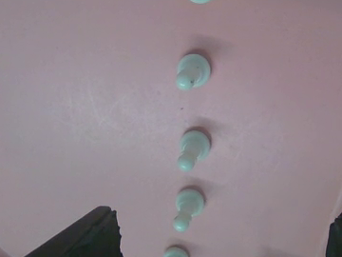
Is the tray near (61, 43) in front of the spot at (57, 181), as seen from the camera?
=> Yes.
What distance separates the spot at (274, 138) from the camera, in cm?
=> 18.1
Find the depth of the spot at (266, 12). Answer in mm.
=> 158
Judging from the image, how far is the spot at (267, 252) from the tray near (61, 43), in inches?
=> 6.2
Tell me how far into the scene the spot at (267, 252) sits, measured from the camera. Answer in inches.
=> 8.3
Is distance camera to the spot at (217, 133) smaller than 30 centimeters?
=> Yes.
